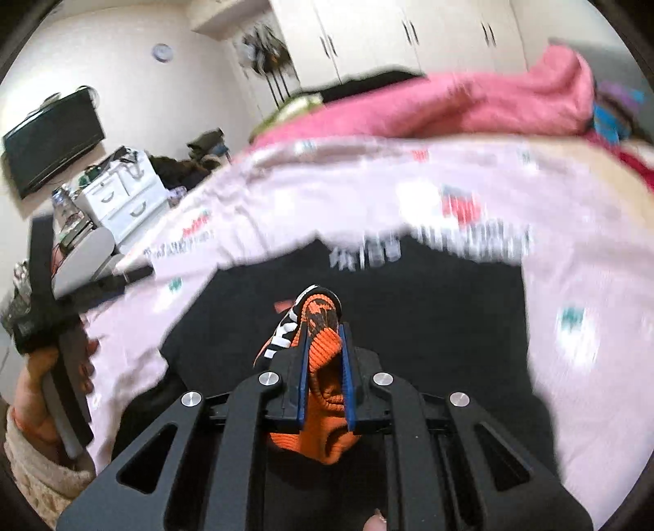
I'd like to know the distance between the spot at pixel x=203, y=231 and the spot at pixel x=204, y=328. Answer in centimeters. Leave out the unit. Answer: 32.0
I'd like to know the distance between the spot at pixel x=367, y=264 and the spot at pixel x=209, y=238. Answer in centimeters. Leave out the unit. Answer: 34.8
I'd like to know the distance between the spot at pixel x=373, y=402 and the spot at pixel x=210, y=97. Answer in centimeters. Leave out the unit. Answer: 316.5
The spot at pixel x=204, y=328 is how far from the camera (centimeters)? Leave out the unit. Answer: 28.1
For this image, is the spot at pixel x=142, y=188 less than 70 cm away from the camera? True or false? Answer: false
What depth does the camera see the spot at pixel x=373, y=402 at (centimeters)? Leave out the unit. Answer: 6.8
